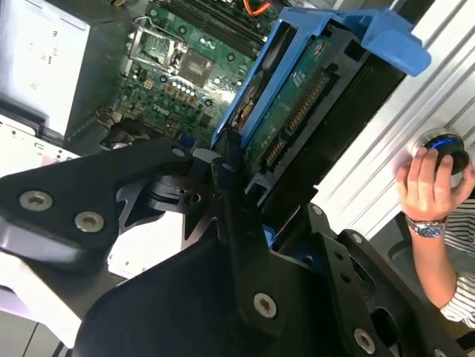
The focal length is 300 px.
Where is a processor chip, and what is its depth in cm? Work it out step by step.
Pixel: (197, 67)
Opposite edges: (182, 61), (209, 75)
Span in the image = sqrt((209 - 182)^2 + (75 - 61)^2) = 30 px
Physical span ≈ 4.2 cm
Distance from the camera = focal length * physical span / span in the image = 300 * 4.2 / 30 = 42.0 cm
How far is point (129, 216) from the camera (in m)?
0.100
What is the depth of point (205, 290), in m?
0.069
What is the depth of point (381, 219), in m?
0.576
